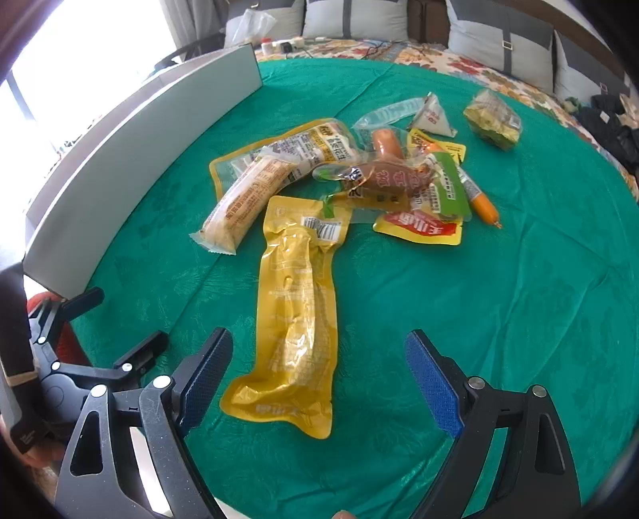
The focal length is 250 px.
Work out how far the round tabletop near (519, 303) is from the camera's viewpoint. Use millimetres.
around 136mm
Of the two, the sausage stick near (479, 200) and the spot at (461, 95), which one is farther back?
the spot at (461, 95)
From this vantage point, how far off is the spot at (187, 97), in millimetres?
around 241mm
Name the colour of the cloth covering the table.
The cloth is green.
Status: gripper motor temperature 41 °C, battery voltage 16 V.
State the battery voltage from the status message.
The battery voltage is 16 V.
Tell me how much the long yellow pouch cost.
I can't tell what it cost from the photo.
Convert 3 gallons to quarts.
12 quarts
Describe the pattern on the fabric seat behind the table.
It has a busy, multicoloured floral-looking print.
